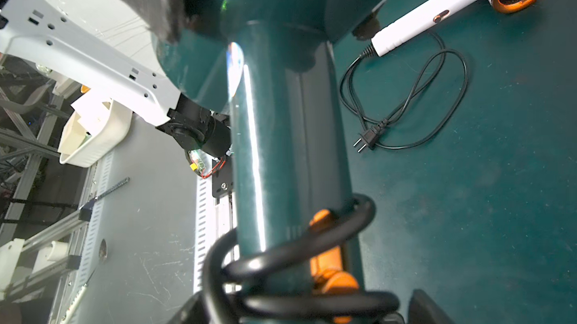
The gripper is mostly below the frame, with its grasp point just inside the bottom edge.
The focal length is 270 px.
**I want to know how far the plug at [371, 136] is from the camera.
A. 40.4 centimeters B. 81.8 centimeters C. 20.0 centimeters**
A

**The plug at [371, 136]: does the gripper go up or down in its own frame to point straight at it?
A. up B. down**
B

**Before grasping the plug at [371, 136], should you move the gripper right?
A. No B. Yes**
B

